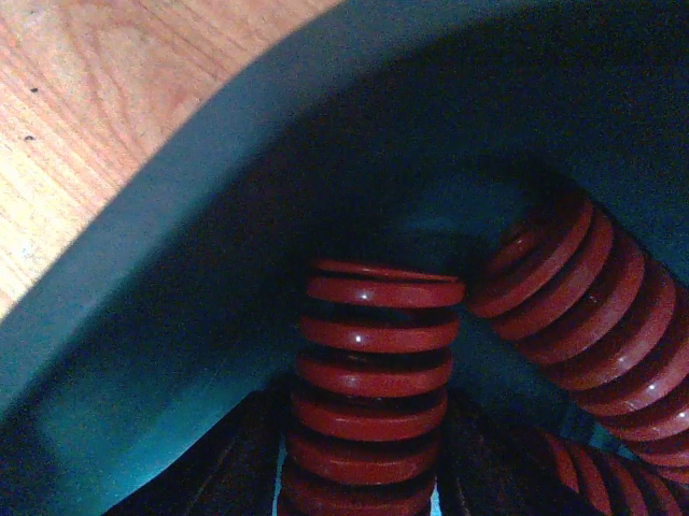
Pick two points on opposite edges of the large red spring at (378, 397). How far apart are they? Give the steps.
Physical size ≈ 2.7 cm
Opposite edges: (301, 386), (446, 407)
Apparent size = √((446 − 301)² + (407 − 386)²) = 147 px
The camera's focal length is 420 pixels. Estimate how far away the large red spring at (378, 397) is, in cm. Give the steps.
Distance = focal length × physical size / apparent size = 420 × 2.7 / 147 = 7.7 cm
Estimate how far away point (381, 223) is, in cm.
8.9
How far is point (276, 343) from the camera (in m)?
0.092
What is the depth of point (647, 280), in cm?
6.9
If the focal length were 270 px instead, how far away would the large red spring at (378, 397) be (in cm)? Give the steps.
Distance = focal length × physical size / apparent size = 270 × 2.7 / 147 = 5.0 cm
